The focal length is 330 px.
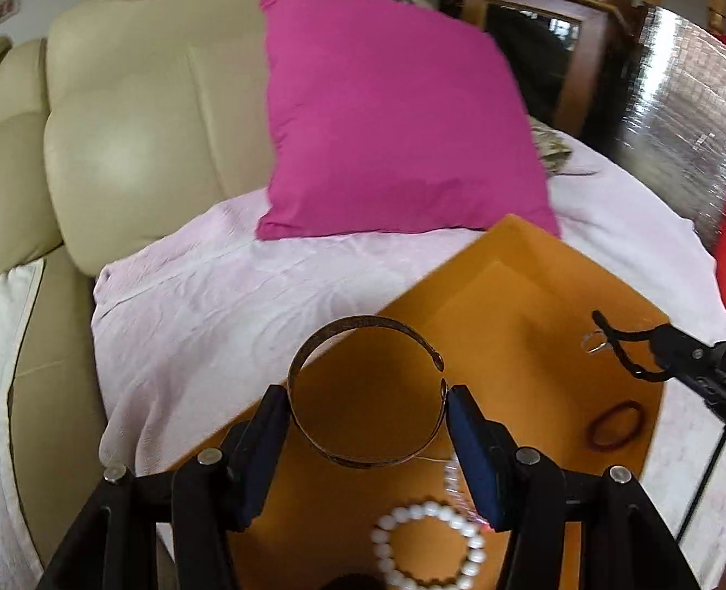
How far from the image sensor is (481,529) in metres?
0.155

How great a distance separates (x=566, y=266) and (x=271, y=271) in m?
0.291

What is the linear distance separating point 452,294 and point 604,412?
17.6 centimetres

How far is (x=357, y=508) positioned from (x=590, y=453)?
0.583 ft

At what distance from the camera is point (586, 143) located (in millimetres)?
697

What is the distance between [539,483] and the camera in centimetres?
6.0

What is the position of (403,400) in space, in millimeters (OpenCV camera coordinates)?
(28, 72, 220)

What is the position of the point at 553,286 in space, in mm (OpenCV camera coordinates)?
(197, -10, 306)

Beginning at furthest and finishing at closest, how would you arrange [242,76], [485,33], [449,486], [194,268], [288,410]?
[485,33], [242,76], [194,268], [449,486], [288,410]

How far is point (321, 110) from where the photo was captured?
0.299 metres

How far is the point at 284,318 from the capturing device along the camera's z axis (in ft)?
0.904

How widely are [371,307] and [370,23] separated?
0.342 m

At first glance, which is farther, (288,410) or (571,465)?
(571,465)

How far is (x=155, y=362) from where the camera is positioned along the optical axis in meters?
0.241

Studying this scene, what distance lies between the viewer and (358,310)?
11.33 inches

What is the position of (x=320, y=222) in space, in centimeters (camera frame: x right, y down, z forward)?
(-4.4, -7.5, 34.0)

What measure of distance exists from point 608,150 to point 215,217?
40.44 inches

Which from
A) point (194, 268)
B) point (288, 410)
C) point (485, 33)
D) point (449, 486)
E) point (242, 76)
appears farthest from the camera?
point (485, 33)

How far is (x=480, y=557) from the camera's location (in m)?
0.142

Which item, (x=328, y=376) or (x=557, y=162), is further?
(x=557, y=162)

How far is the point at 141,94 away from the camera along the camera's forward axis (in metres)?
0.299

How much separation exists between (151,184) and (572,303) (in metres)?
0.490

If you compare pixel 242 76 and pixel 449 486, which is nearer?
pixel 449 486
